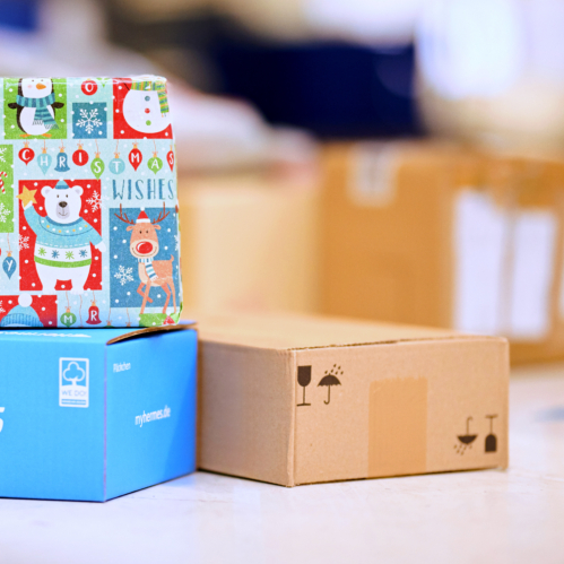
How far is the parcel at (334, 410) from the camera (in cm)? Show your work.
Edges: (197, 398), (508, 398)
Physical span ≈ 22.5 cm
Span in pixels = 508 - 197 = 311 px
Focal length ≈ 2730 px
Depth = focal length · physical span / span in pixels = 2730 · 22.5 / 311 = 197.5 cm
